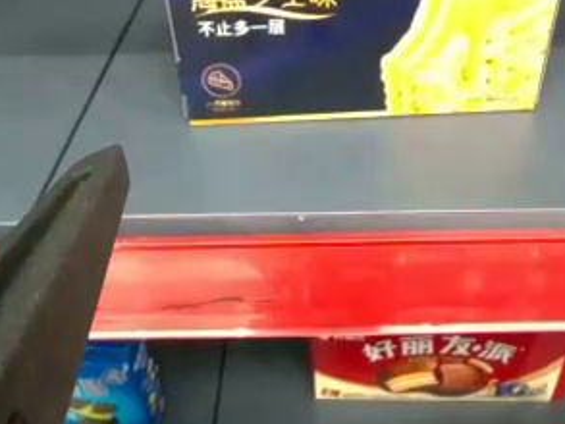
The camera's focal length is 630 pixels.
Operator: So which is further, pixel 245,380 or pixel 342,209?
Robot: pixel 245,380
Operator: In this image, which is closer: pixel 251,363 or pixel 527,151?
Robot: pixel 527,151
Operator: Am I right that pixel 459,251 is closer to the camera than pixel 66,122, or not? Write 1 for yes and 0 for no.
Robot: 1
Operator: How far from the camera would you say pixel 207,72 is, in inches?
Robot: 11 inches
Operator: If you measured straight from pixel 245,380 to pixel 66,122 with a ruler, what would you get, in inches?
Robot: 17 inches
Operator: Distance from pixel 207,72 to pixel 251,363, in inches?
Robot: 18 inches
